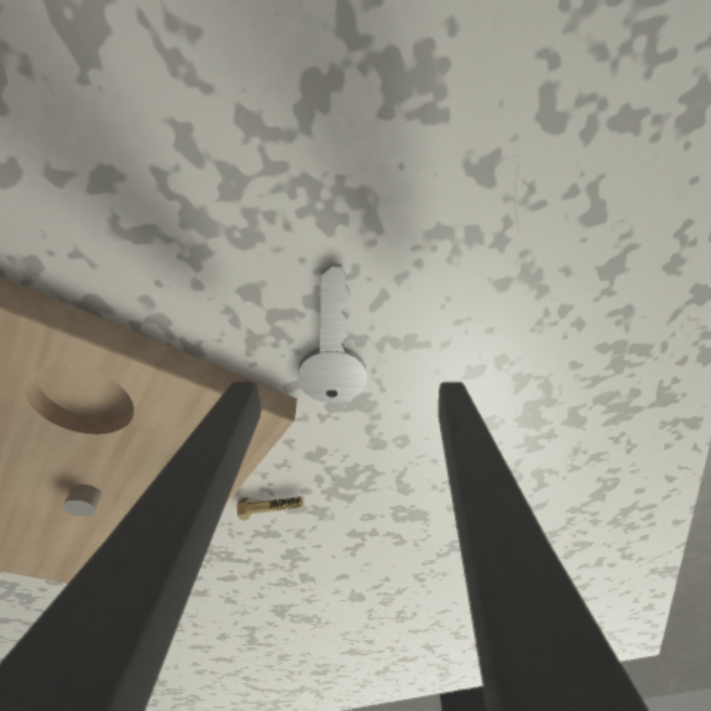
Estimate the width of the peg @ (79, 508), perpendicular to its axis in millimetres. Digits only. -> 10
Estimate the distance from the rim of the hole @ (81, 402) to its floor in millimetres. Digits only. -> 7
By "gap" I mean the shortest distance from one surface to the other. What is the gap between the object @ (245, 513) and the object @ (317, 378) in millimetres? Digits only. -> 57
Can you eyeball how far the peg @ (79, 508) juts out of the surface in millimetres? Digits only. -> 6
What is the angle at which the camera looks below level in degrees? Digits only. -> 50
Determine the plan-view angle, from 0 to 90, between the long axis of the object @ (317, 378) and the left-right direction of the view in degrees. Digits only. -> 77
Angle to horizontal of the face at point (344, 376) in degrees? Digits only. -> 0
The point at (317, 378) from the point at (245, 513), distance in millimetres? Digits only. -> 77
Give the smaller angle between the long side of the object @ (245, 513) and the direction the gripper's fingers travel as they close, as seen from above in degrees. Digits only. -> 6
